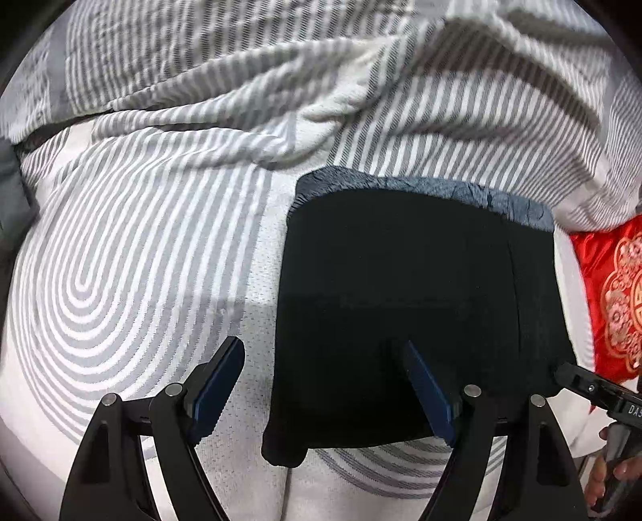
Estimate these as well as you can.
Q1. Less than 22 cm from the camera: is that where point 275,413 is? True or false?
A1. True.

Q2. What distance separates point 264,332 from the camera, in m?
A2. Close to 0.166 m.

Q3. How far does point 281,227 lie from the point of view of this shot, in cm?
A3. Somewhere near 20.0 cm.

